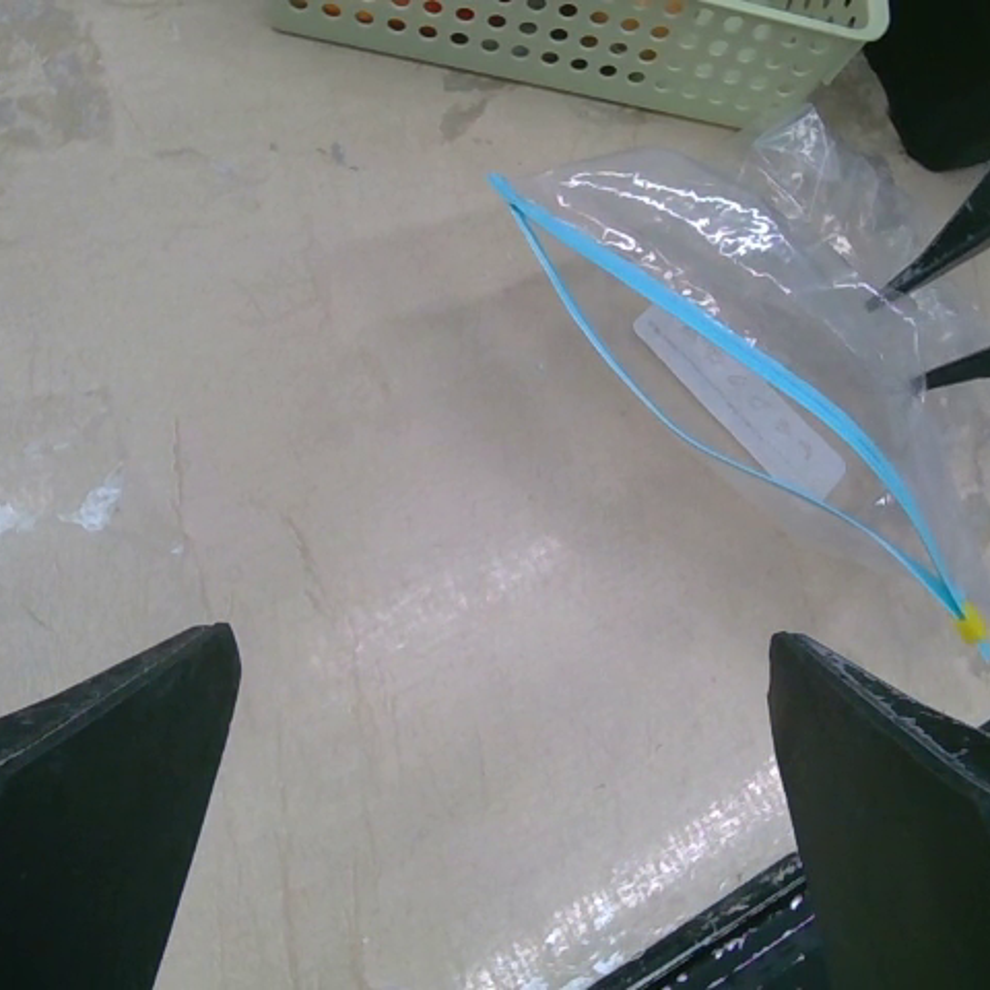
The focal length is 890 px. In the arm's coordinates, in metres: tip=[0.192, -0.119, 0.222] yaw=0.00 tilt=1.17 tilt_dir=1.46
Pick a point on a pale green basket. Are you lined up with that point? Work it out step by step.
Pale green basket: pixel (710, 60)
Where the gripper would land, going straight down: (388, 727)
Gap right in the image: about 0.132 m
Gap up in the image: about 0.310 m
Image right, in the arm's axes = (cos(yaw), sin(yaw)) = (cos(0.00), sin(0.00)) = (1.000, 0.000)
Image up, in the arm's axes = (-sin(yaw), cos(yaw)) = (0.000, 1.000)
Move = gap right * image right + gap up * image up = 0.132 * (1.000, 0.000) + 0.310 * (0.000, 1.000) = (0.132, 0.310) m
New position = tip + move = (0.192, -0.119) + (0.132, 0.310) = (0.324, 0.191) m
Length of the move = sqrt(0.132^2 + 0.310^2) = 0.337 m
Lined up (within 0.02 m)? 0.337 >= 0.02, so no
